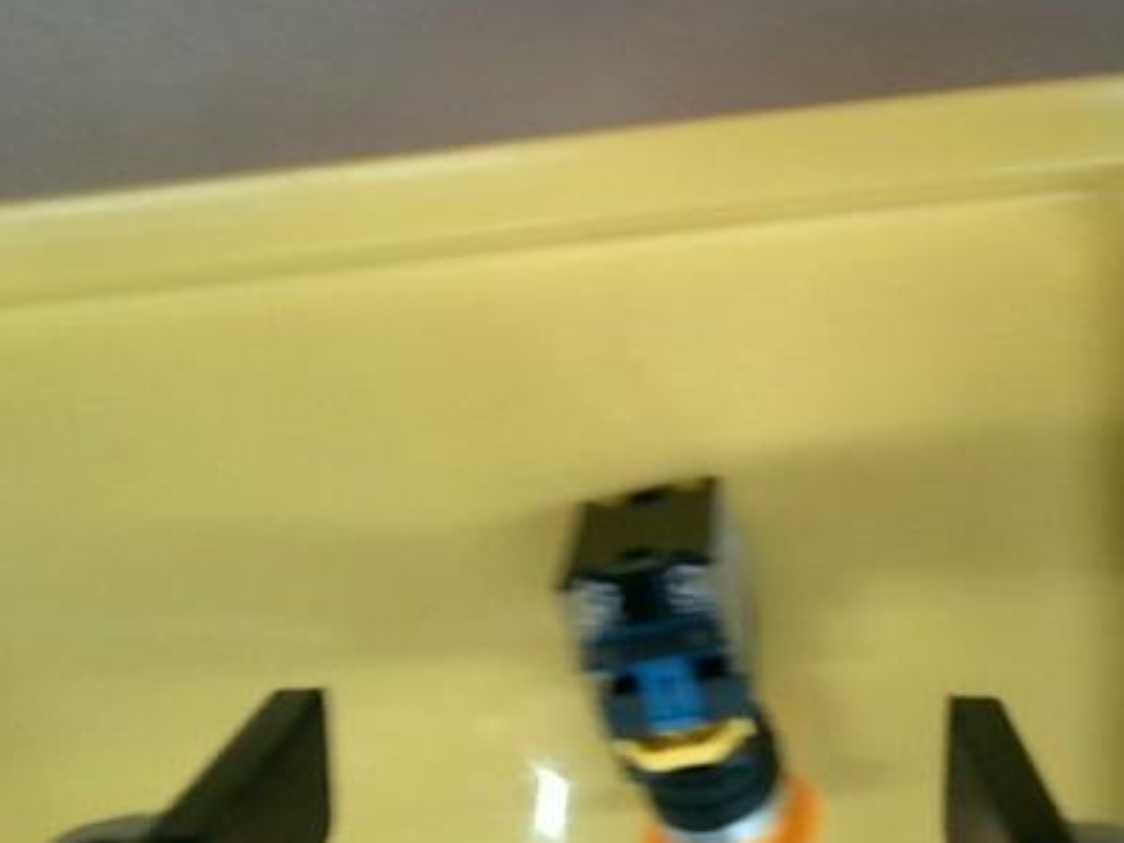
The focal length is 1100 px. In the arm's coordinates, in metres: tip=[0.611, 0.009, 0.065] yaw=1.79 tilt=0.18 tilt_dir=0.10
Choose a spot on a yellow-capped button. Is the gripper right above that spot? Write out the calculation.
Yellow-capped button: at (675, 694)
Spot straight below the gripper: (663, 619)
Error right in the image ≈ 0.002 m
Error up in the image ≈ -0.015 m
Image right, in the arm's axes = (cos(yaw), sin(yaw)) = (cos(1.79), sin(1.79)) = (-0.217, 0.976)
Image up, in the arm's axes = (-sin(yaw), cos(yaw)) = (-0.976, -0.217)
Move = error right × image right + error up × image up = 0.002 × (-0.217, 0.976) + (-0.015) × (-0.976, -0.217) = (0.014, 0.005) m
Target = tip + move = (0.611, 0.009) + (0.014, 0.005) = (0.625, 0.014) m
Distance to move = √(0.014² + 0.005²) = 0.015 m
Lined up (within 0.02 m)? 0.015 < 0.02, so yes
